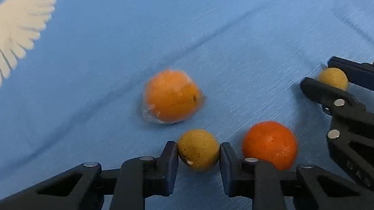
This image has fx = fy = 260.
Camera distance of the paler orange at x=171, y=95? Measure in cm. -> 16.9 cm
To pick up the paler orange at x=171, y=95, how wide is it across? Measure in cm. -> 3.9 cm
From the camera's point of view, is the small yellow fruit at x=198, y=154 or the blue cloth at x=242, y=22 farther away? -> the blue cloth
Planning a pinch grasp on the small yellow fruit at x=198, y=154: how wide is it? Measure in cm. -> 2.5 cm
